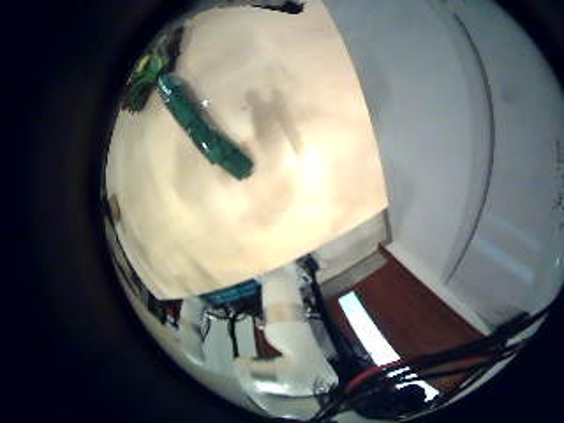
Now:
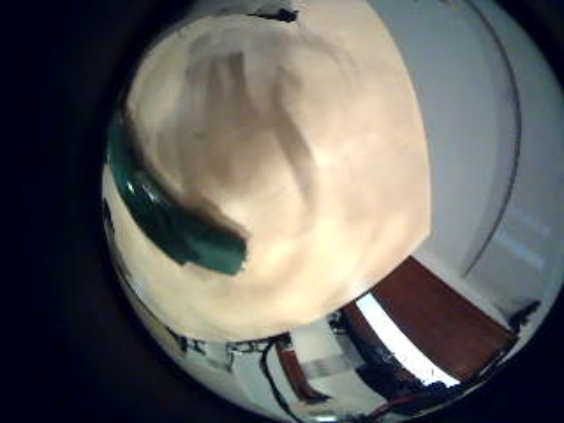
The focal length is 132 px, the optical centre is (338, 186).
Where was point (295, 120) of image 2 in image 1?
[287, 113]
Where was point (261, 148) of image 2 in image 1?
[271, 123]
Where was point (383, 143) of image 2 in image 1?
[333, 128]
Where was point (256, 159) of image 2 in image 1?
[268, 127]
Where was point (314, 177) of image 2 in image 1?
[293, 139]
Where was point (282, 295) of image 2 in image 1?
[263, 218]
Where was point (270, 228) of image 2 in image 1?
[267, 161]
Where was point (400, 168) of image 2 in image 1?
[346, 144]
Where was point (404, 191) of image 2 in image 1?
[350, 160]
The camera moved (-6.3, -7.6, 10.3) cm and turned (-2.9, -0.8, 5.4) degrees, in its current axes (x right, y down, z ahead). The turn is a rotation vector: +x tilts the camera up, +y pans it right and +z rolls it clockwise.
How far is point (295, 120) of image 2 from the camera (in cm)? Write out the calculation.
Match in image 1: (287, 113)
Lens distortion: too large to triangulate
Estimated depth ≈ 8.9 cm
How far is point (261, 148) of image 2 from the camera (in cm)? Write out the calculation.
Match in image 1: (271, 123)
Lens distortion: too large to triangulate
Estimated depth ≈ 8.4 cm
